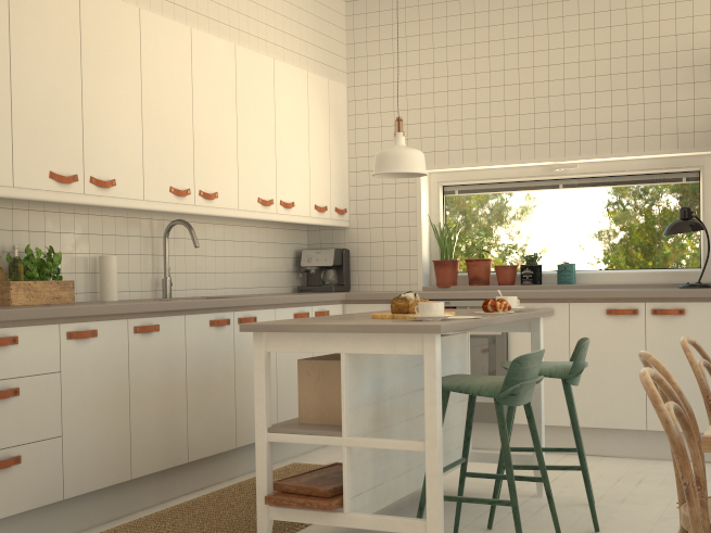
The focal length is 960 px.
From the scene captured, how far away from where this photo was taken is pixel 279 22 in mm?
5826

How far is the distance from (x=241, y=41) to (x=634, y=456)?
10.4ft

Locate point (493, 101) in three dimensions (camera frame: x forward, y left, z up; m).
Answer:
(6.12, -0.88, 1.05)

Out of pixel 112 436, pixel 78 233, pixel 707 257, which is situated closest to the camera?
pixel 112 436

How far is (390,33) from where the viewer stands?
21.1 ft

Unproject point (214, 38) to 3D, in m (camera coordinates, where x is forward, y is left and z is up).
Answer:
(5.21, 0.75, 1.21)

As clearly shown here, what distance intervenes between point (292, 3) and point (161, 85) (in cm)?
149

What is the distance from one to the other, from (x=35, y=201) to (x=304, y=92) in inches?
82.4

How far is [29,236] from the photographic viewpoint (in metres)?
4.45

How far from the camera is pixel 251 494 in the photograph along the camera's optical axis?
4.56m

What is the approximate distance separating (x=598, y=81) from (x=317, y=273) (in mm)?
2216

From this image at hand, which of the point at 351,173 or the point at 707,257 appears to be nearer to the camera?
the point at 707,257

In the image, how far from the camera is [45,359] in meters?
3.76

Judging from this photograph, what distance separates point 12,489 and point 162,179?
175 centimetres

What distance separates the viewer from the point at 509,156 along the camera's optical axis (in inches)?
239

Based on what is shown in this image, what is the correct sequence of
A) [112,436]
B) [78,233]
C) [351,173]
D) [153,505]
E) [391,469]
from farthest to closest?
[351,173], [78,233], [153,505], [112,436], [391,469]

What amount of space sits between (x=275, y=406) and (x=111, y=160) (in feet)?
5.30

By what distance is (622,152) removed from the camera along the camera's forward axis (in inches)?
226

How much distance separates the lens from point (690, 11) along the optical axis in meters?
5.58

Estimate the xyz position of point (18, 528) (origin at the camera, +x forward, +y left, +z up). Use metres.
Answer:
(3.69, 1.28, -0.99)

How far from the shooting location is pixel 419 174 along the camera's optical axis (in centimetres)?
403

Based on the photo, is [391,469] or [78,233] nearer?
[391,469]
